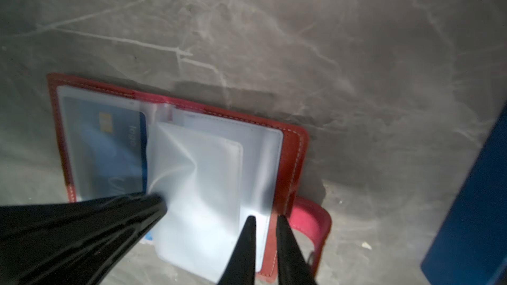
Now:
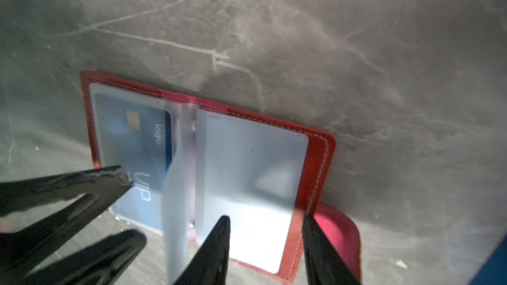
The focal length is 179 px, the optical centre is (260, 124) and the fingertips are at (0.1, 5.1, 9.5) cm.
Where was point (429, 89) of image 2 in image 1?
[375, 78]
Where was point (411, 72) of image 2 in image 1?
[359, 63]
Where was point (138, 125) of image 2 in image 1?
[111, 128]
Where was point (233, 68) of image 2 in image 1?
[198, 65]
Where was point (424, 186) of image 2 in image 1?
[379, 168]
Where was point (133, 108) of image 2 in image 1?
[106, 110]
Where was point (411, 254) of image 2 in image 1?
[373, 235]
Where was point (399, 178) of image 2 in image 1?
[357, 163]
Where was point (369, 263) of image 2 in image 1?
[338, 248]
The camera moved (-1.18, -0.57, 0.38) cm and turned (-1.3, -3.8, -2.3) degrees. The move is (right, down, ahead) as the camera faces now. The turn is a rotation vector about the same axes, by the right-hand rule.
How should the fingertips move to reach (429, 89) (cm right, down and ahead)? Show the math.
In image 1: (375, 78)
Lens distortion: small
With the camera's turn undone = (375, 78) rotated by (1.3, 3.8, 2.3) degrees = (395, 77)
Disparity in x = 395 - 429 = -34 px
Pixels from centre = 395 - 260 = 135 px
Depth = (focal length * move right - pixels from centre * move ahead) / disparity = (179 * (-1.18) - 135 * 0.38) / (-34) = (-211.22 - 51.3) / (-34) = -262.52 / (-34) = 7.7 cm
Right of the camera = (x - centre x) * depth / focal length = (429 - 260) * 7.7 / 179 = 7.3 cm
Down from the camera = (y - centre y) * depth / focal length = (89 - 124) * 7.7 / 179 = -1.5 cm
From the fingertips = (right, down, depth) - fingertips = (7.3, -1.5, 7.7) - (0.1, 5.1, 9.5) = (7.2, -6.6, -1.8) cm
Between the fingers? no
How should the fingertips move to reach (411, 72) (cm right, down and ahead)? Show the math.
In image 1: (359, 63)
Lens distortion: small
With the camera's turn undone = (359, 63) rotated by (1.3, 3.8, 2.3) degrees = (379, 60)
Disparity in x = 379 - 411 = -32 px
Pixels from centre = 379 - 260 = 119 px
Depth = (focal length * move right - pixels from centre * move ahead) / disparity = (179 * (-1.18) - 119 * 0.38) / (-32) = (-211.22 - 45.22) / (-32) = -256.44 / (-32) = 8.0 cm
Right of the camera: about 6.8 cm
Down from the camera: about -2.1 cm
From the fingertips = (right, down, depth) - fingertips = (6.8, -2.1, 8.0) - (0.1, 5.1, 9.5) = (6.7, -7.2, -1.5) cm
Between the fingers? no
